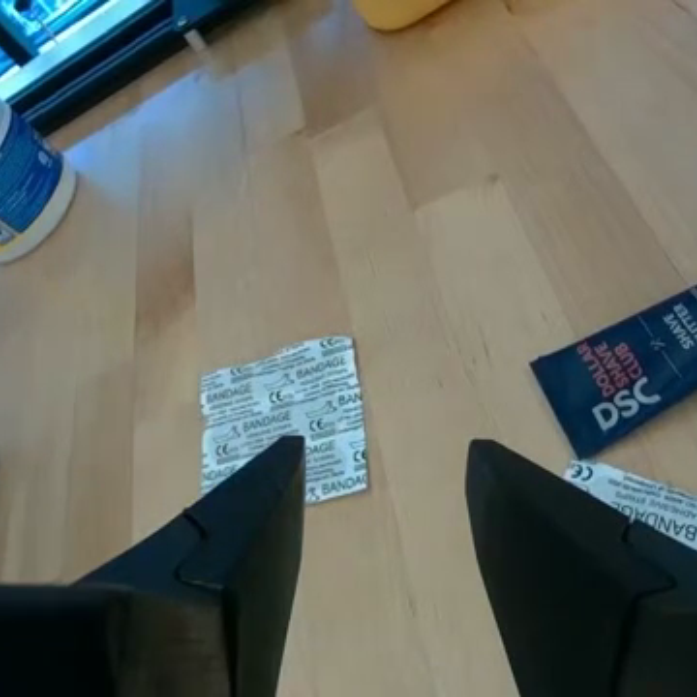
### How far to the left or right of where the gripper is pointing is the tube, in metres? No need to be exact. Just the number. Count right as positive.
+0.12

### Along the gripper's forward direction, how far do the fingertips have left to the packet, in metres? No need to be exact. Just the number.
0.18

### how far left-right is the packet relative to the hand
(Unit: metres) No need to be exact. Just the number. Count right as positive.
-0.03

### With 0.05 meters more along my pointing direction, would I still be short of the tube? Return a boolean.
true

